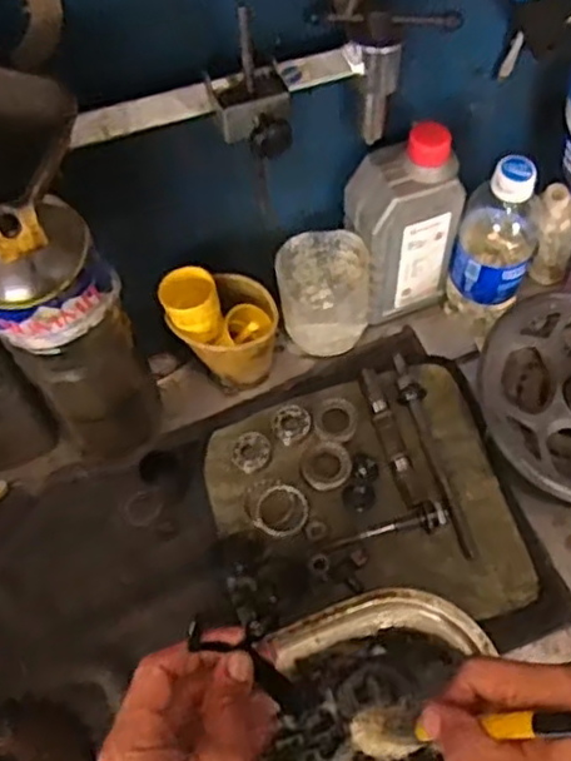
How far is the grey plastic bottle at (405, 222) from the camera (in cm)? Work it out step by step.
Opposite edges: (415, 123), (414, 310)
Physical span ≈ 14.9 cm
Span in the image = √((415 − 414)² + (310 − 123)²) = 187 px
Focal length ≈ 820 px
Distance from the camera = focal length × physical span ÷ span in the image = 820 × 14.9 ÷ 187 = 65.3 cm
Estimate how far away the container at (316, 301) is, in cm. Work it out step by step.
Opposite edges: (322, 231), (322, 357)
Physical span ≈ 10.3 cm
Span in the image = 357 − 231 = 126 px
Distance from the camera = focal length × physical span ÷ span in the image = 820 × 10.3 ÷ 126 = 67.0 cm
